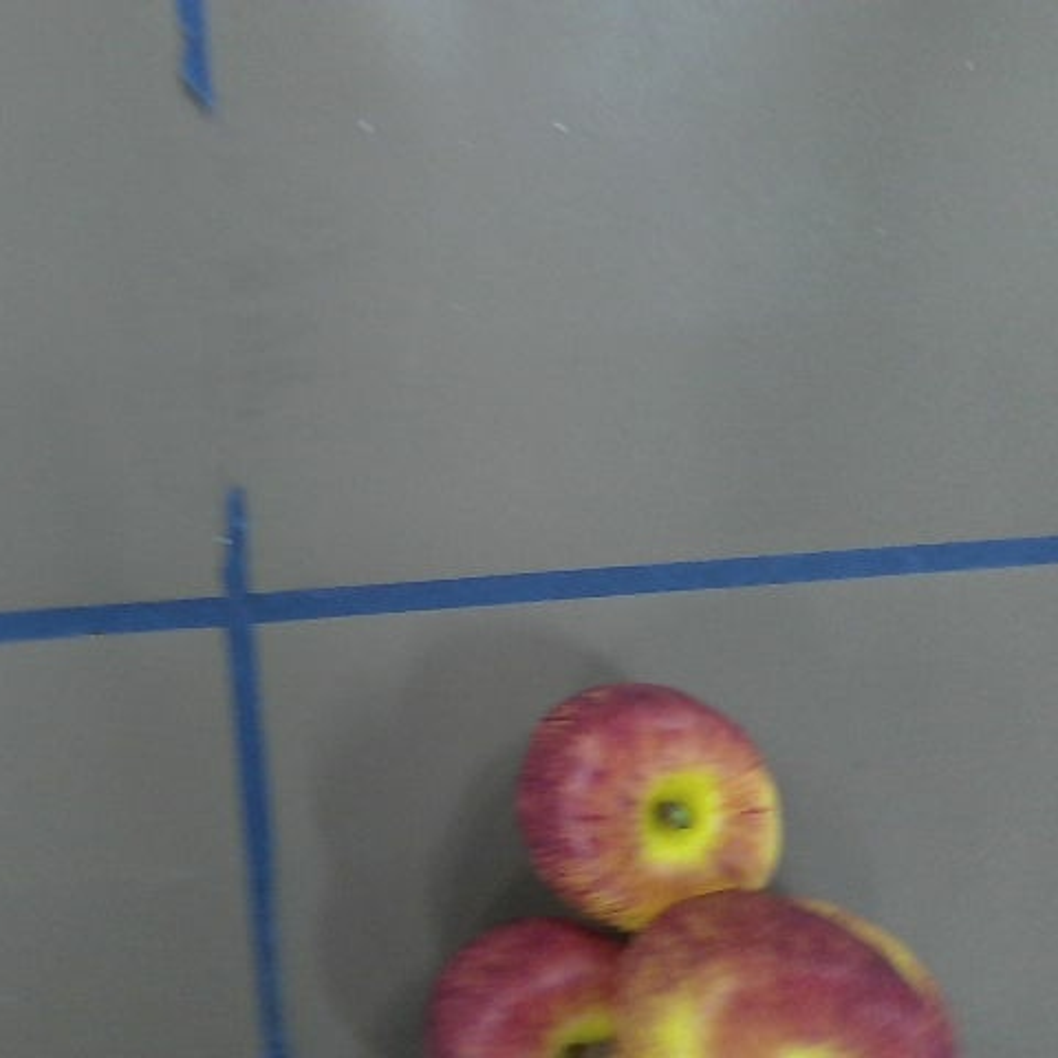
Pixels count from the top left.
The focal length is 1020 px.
### How wide is the apple at <644, 794>, for grasping purposes?
About 0.067 m.

### I'd like the distance from the camera to the apple at <644, 794>.
About 0.270 m.

